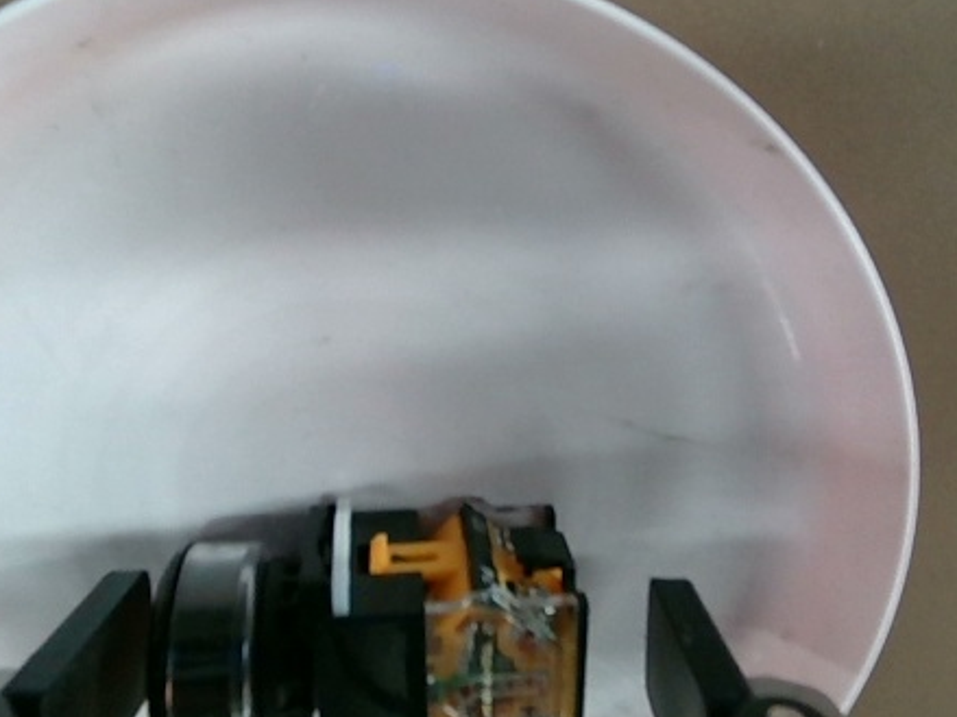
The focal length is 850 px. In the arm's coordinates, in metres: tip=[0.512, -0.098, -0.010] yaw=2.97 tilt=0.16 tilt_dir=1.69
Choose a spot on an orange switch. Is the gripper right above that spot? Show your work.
Orange switch: at (393, 648)
Where the gripper would land: (407, 598)
Error right in the image ~ -0.002 m
Error up in the image ~ 0.017 m (measured in the arm's xy plane; from this camera angle, the point appears below the landing spot)
Image right, in the arm's axes = (cos(yaw), sin(yaw)) = (cos(2.97), sin(2.97)) = (-0.985, 0.171)
Image up, in the arm's axes = (-sin(yaw), cos(yaw)) = (-0.171, -0.985)
Move = error right * image right + error up * image up = -0.002 * (-0.985, 0.171) + 0.017 * (-0.171, -0.985) = (-0.001, -0.017) m
Target = tip + move = (0.512, -0.098) + (-0.001, -0.017) = (0.511, -0.115) m
Length of the move = sqrt((-0.001)**2 + (-0.017)**2) = 0.017 m
Lined up (within 0.02 m)? 0.017 < 0.02, so yes
